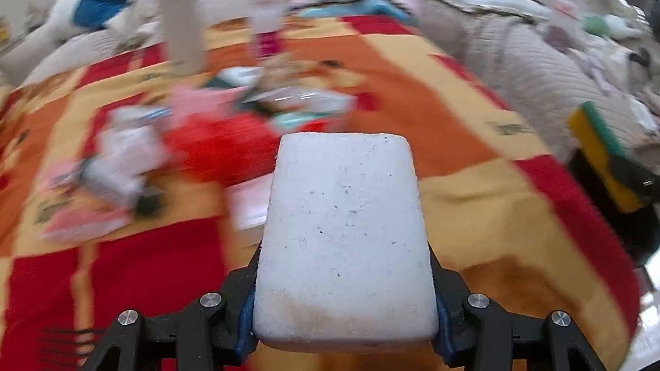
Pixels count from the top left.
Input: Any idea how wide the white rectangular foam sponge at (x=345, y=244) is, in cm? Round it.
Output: 6 cm
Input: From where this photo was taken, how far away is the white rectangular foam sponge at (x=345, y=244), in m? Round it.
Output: 0.09 m
